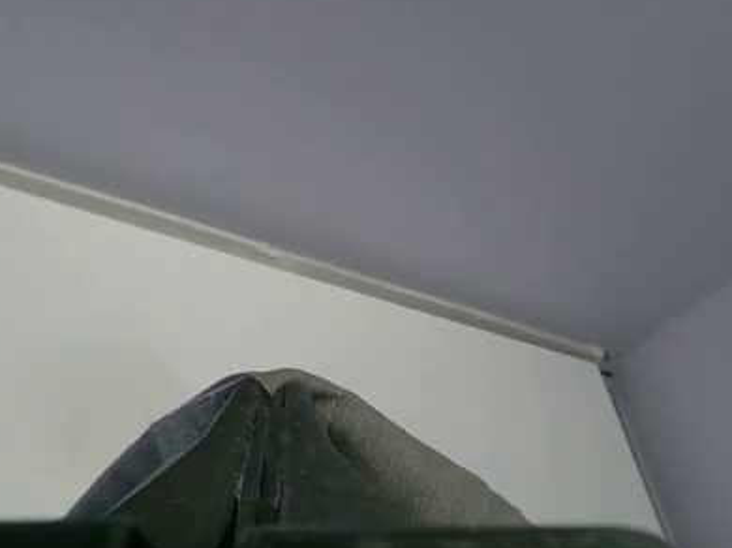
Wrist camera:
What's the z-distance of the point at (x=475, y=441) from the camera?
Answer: roughly 77.4 cm
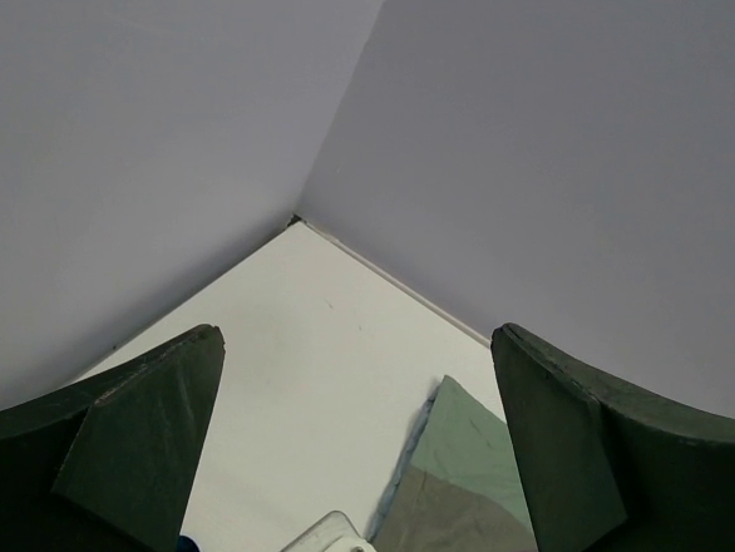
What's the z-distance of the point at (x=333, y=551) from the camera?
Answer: roughly 19.9 cm
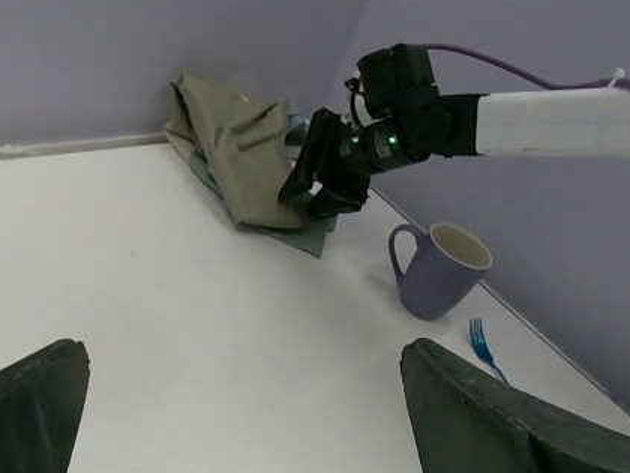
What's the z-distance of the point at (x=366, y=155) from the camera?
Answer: roughly 65.1 cm
